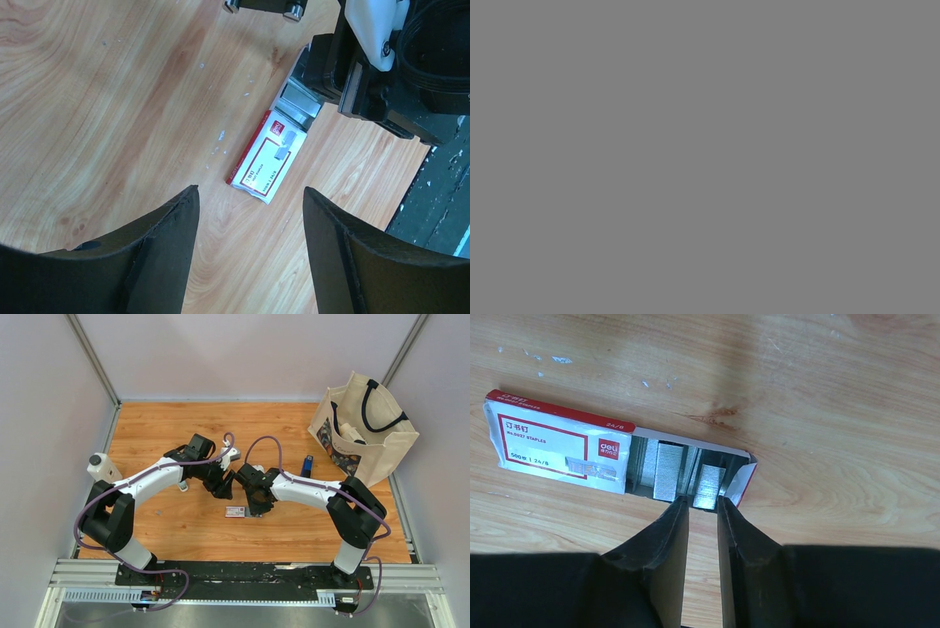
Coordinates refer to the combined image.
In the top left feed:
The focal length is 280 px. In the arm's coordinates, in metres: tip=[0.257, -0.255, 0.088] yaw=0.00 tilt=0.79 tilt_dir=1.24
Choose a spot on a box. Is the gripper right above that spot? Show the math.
Box: pixel (268, 161)
Where the gripper would land: (218, 166)
Error right in the image ≈ 0.038 m
Error up in the image ≈ 0.004 m
Image right, in the arm's axes = (cos(yaw), sin(yaw)) = (cos(0.00), sin(0.00)) = (1.000, 0.000)
Image up, in the arm's axes = (-sin(yaw), cos(yaw)) = (0.000, 1.000)
Move = error right × image right + error up × image up = 0.038 × (1.000, 0.000) + 0.004 × (0.000, 1.000) = (0.038, 0.004) m
Target = tip + move = (0.257, -0.255) + (0.038, 0.004) = (0.295, -0.251) m
Distance to move = √(0.038² + 0.004²) = 0.038 m
Lined up (within 0.02 m)? 0.038 ≥ 0.02, so no
